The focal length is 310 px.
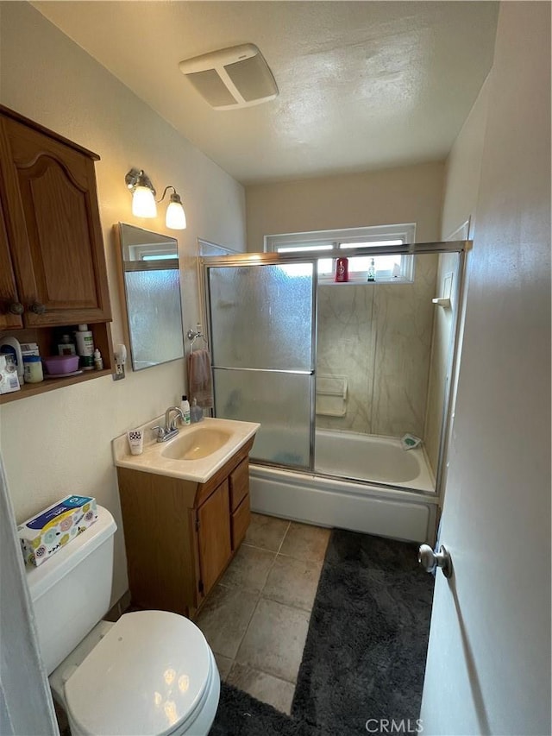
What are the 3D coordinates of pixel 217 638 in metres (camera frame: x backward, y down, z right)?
(-1.48, 1.30, -0.28)

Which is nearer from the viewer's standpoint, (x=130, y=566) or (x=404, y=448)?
(x=130, y=566)

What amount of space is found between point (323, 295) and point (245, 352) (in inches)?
37.8

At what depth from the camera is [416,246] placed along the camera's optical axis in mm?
1840

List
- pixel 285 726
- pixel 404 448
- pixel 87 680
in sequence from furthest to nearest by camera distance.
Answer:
1. pixel 404 448
2. pixel 285 726
3. pixel 87 680

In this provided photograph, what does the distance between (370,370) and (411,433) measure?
672 mm

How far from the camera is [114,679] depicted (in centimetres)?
95

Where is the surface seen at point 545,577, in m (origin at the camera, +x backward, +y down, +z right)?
(-0.37, 0.25, 0.32)

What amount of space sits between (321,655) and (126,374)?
159 cm

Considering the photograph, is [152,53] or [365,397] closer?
[152,53]

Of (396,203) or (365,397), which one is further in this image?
(365,397)

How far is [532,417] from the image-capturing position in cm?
42

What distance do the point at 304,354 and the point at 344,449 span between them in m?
1.17

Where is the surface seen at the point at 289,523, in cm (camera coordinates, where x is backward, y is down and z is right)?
(-227, 114, 10)

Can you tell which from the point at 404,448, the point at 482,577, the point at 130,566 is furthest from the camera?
the point at 404,448

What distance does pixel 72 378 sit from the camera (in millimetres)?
1071

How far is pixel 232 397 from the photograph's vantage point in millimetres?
2525

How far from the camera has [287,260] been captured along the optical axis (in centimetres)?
207

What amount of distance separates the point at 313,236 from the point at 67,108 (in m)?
1.95

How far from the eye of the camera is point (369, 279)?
269 centimetres

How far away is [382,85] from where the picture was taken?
1.48m

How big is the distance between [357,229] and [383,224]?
0.21 meters

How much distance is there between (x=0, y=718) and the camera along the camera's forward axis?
45 cm
